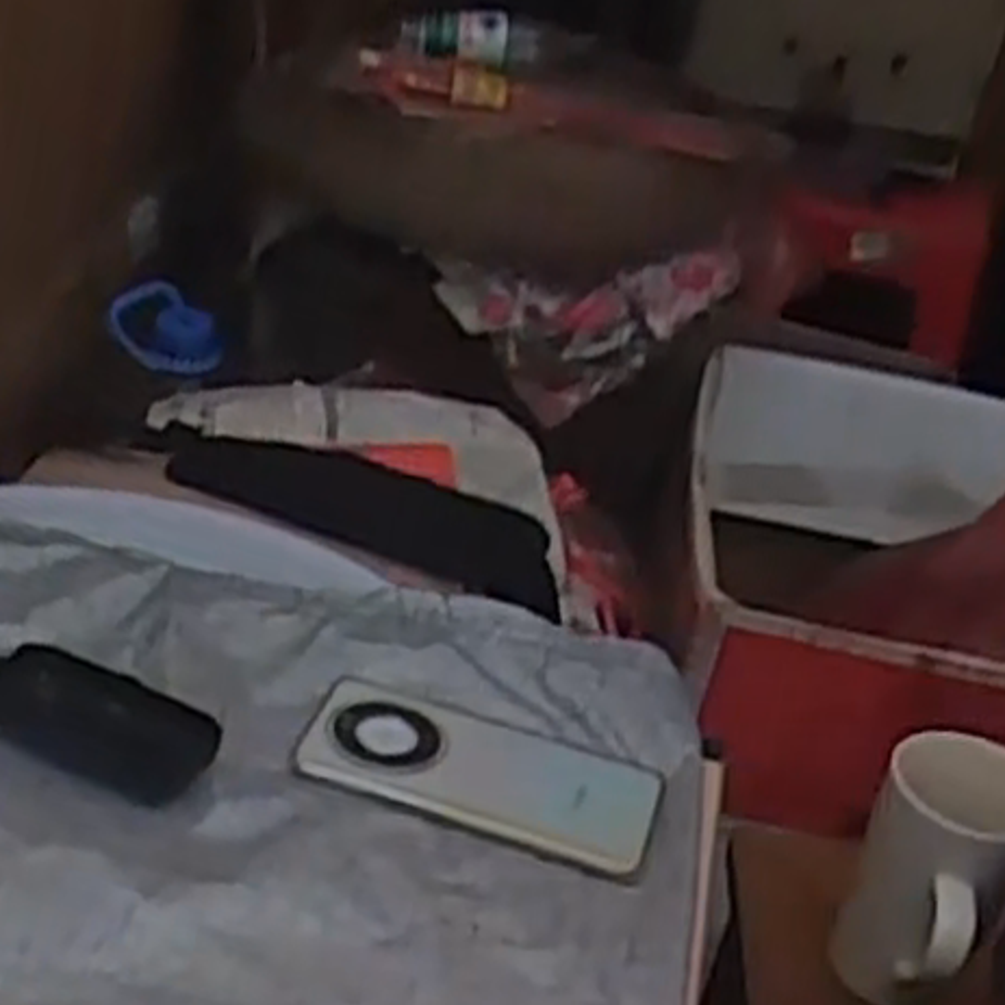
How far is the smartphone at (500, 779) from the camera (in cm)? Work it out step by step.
Edge pixels: (311, 719), (651, 832)
True size across the line of sight ≈ 16.8 cm
Size in pixels = √((651 - 311)² + (832 - 719)²) = 358 px
Focal length ≈ 1560 px
Depth = focal length × true size / size in pixels = 1560 × 16.8 / 358 = 73.2 cm
